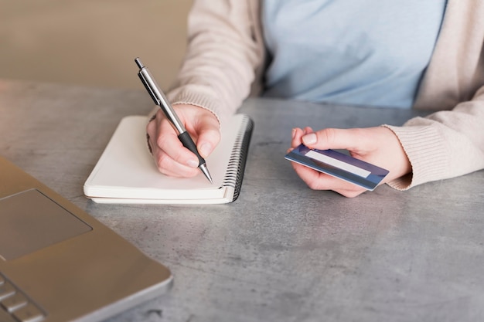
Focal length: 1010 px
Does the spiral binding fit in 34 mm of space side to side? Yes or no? Yes
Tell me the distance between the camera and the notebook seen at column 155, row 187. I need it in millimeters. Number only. 880
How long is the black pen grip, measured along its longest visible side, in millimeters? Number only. 33
